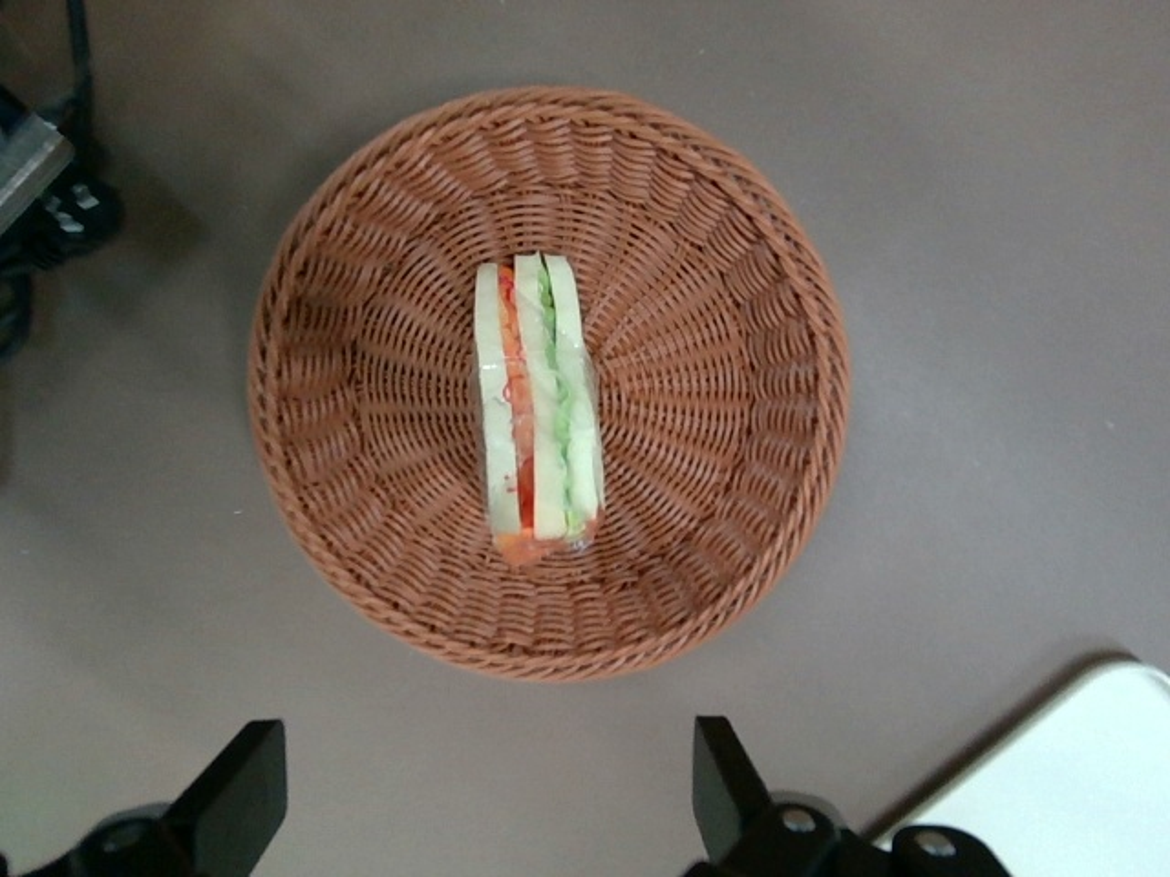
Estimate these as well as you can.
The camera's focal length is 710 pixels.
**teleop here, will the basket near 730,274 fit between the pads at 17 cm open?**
No.

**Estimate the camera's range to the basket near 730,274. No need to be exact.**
It's about 36 cm away.

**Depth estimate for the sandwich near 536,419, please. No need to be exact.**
The depth is 30 cm.

